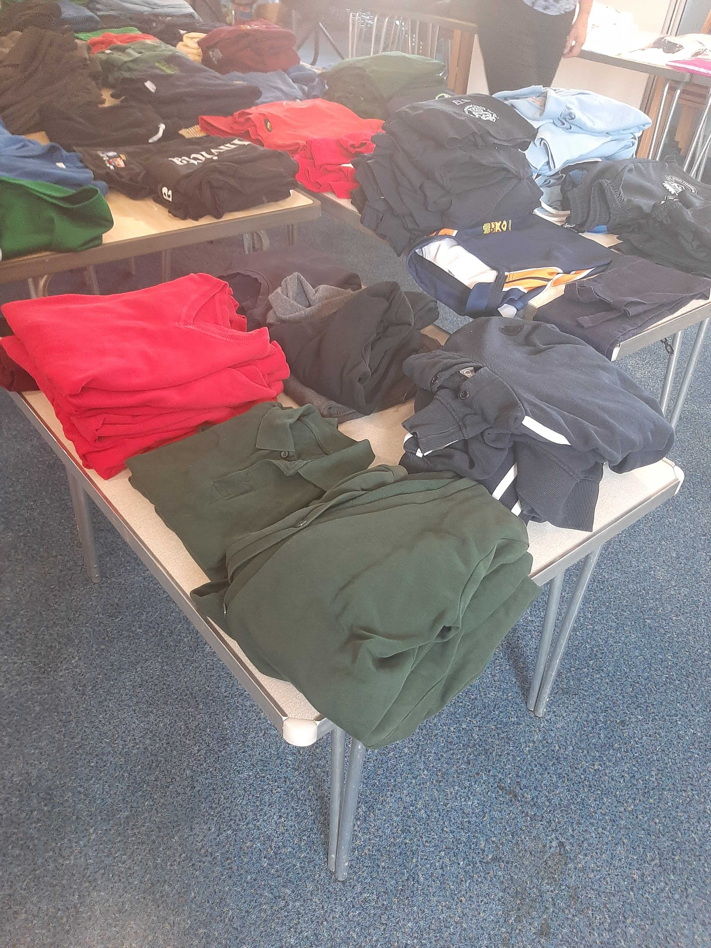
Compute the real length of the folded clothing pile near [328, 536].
about 0.56m
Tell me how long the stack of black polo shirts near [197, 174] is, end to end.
about 0.49m
